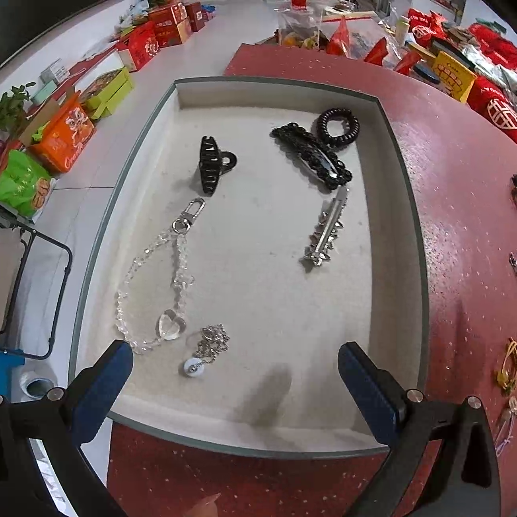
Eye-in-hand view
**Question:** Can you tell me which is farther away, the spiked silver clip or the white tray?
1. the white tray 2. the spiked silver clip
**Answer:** 2

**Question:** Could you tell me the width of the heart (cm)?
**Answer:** 1.9 centimeters

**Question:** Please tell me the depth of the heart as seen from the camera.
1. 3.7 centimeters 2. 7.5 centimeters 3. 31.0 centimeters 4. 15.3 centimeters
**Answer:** 4

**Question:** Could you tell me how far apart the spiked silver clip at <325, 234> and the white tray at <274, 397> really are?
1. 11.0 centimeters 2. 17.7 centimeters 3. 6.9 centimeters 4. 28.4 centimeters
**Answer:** 1

